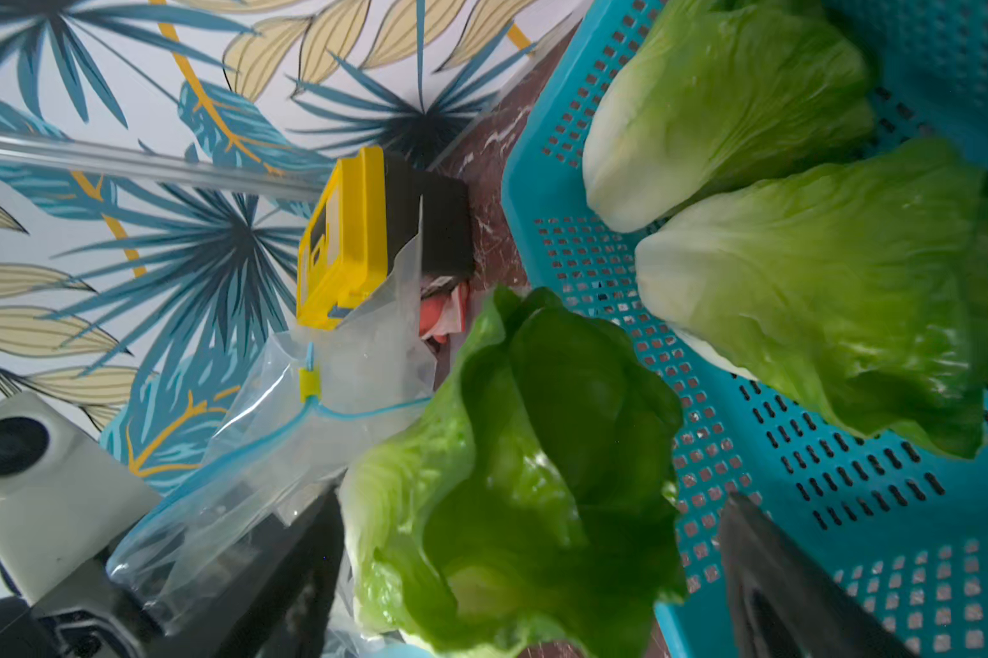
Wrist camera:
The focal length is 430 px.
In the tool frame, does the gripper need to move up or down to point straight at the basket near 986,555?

down

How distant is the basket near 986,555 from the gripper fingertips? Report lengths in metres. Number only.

0.227

